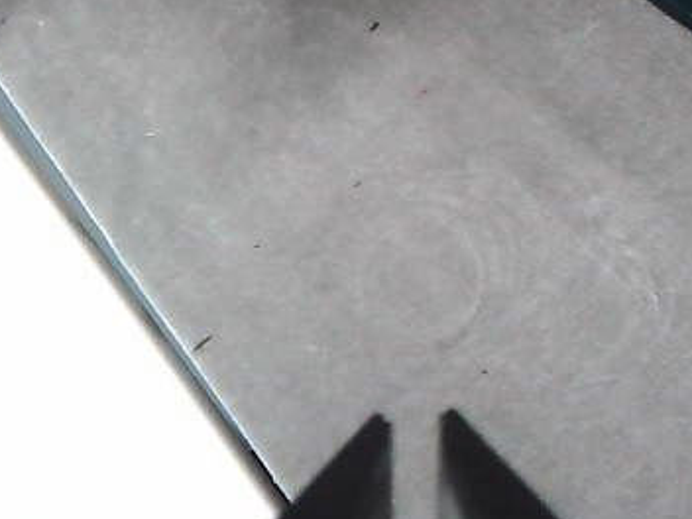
Prompt: What is the distance between the camera and the spot at (120,476)? Tell me briefly.
Response: I'd say 35.9 centimeters.

Prompt: The spot at (565,396) to the spot at (120,476), how far? Tell me briefly.
Response: Approximately 17.6 centimeters.

Prompt: Am I right that the spot at (221,197) is closer to the camera than the spot at (533,315), or not?
Response: no

Prompt: Can you estimate how far the spot at (533,315) is from the spot at (246,368)? Tell me briefly.
Response: Around 11.6 centimeters, point to point.

Prompt: Depth estimate for the spot at (565,396), please. Tell me briefly.
Response: Roughly 31.2 centimeters from the viewpoint.

Prompt: If I'm looking through this camera, how far away is the spot at (431,496)? Tell me briefly.
Response: Looks like 31.6 centimeters.

Prompt: Need depth of the spot at (437,405) from the camera. Tell me briefly.
Response: I'd say 32.6 centimeters.

Prompt: From the spot at (221,197), how far is the spot at (437,405)? Tell me briefly.
Response: Somewhere around 13.5 centimeters.

